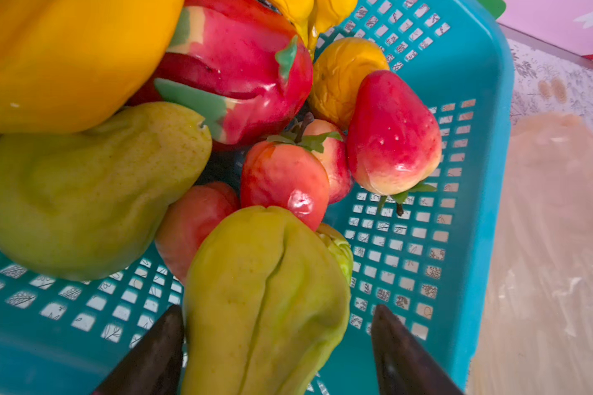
1. Is it true that the green pear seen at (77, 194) is anywhere but the left half of the image?
A. no B. yes
A
2. To centre the green pear in a zoomed-in view, which direction should the image itself be dragged, right or left?
A. right B. left
A
